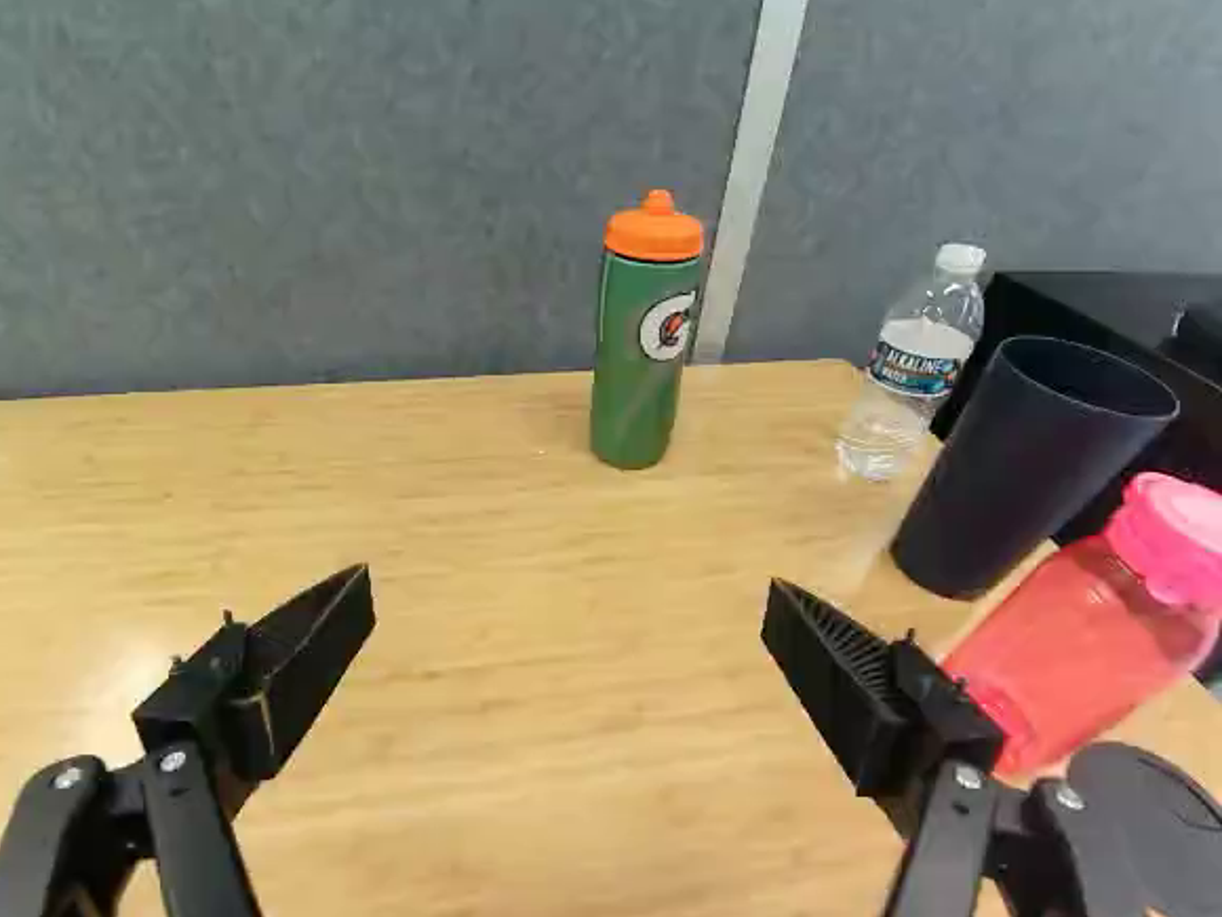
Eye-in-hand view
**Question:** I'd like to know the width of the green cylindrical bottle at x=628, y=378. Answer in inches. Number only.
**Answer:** 2.9

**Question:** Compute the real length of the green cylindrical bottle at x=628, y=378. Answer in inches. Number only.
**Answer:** 8.7

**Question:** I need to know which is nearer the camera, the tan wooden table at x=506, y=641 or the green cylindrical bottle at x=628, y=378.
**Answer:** tan wooden table

